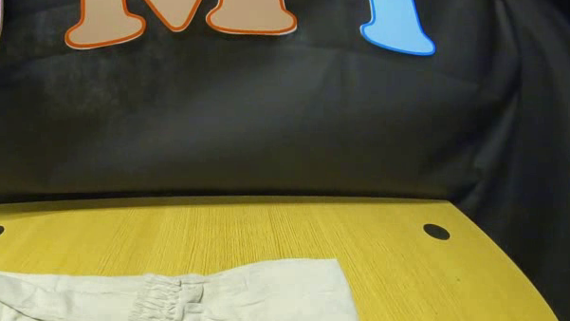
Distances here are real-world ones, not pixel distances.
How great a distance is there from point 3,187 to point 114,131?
11.75 inches

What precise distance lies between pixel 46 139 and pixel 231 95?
35.0 cm

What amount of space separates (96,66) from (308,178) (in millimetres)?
447

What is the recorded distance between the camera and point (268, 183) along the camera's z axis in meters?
0.587

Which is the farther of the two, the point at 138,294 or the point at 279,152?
the point at 279,152

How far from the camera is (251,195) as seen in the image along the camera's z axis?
2.016 feet

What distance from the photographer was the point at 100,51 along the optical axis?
409 mm

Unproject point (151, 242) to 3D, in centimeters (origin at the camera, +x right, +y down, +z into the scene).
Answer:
(-20.8, 14.2, 42.4)

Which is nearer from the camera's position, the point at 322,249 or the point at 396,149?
the point at 322,249

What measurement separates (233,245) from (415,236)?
0.334m

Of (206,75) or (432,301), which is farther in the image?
(206,75)

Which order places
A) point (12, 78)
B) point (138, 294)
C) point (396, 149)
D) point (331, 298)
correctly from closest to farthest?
point (138, 294)
point (331, 298)
point (12, 78)
point (396, 149)

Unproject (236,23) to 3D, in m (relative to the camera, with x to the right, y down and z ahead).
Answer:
(-0.060, -0.265, 0.462)

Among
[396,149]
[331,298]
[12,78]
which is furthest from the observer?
[396,149]

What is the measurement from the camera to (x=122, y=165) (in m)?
0.502

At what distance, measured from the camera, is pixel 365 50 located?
531 millimetres

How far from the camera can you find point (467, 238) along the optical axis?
1.716 feet

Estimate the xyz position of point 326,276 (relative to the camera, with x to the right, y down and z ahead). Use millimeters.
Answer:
(54, 149, 332)

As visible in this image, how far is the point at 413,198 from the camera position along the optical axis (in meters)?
0.677

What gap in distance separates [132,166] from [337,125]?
38.5 centimetres

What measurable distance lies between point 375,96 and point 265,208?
325mm

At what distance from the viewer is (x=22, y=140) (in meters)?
0.418

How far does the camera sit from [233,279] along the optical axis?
309mm
